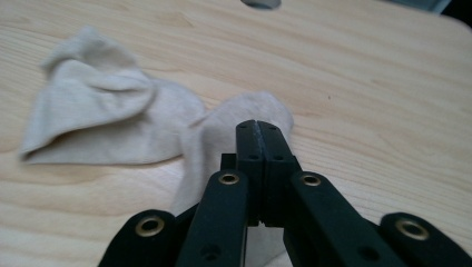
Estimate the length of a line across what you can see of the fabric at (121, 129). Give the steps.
Actual span ≈ 8.0 cm
Endpoints: (46, 87), (169, 157)
Span in the image = √((169 − 46)² + (157 − 87)²) = 142 px
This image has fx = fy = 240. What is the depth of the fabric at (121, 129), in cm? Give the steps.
Distance = focal length × actual span ÷ span in the image = 240 × 8.0 ÷ 142 = 13.5 cm
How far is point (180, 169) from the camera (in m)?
0.144
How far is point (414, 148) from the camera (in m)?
0.173
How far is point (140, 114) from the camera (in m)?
0.144
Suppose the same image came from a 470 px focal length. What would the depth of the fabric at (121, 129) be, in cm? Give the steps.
Distance = focal length × actual span ÷ span in the image = 470 × 8.0 ÷ 142 = 26.5 cm
